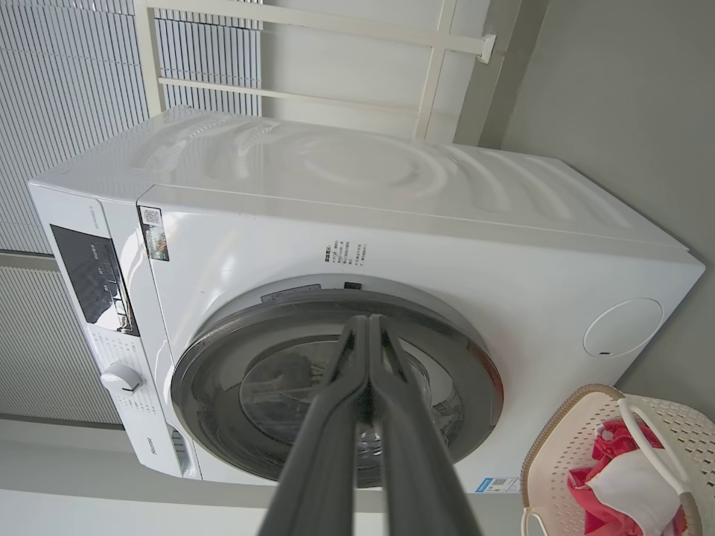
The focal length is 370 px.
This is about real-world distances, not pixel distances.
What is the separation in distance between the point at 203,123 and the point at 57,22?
2.697 feet

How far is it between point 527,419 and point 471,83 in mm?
905

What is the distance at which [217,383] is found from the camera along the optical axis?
0.484 metres

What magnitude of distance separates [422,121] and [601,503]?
3.160ft

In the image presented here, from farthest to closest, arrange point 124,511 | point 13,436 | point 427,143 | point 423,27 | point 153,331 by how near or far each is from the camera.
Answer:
point 13,436, point 124,511, point 423,27, point 427,143, point 153,331

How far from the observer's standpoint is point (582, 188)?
1.863ft

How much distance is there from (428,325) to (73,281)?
436mm

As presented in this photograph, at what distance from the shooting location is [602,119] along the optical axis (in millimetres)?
630

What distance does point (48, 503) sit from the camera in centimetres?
162.9

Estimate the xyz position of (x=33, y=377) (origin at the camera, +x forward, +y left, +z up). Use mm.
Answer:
(1796, 1652, -556)

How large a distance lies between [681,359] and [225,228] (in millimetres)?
568

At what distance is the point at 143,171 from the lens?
1.394 feet

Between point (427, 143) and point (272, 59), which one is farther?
point (272, 59)

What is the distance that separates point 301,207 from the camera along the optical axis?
397mm

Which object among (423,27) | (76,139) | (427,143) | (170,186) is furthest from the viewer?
(76,139)

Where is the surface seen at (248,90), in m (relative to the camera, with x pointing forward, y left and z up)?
(1.047, 0.318, 0.514)

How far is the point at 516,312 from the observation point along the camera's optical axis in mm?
444

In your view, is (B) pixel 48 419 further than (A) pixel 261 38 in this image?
Yes

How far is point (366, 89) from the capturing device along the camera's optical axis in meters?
1.061

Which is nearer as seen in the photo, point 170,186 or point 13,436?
point 170,186

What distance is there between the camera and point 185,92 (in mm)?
1062

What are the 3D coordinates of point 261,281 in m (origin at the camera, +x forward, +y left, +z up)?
(0.415, 0.110, -0.015)

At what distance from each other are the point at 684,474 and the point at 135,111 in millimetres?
1423
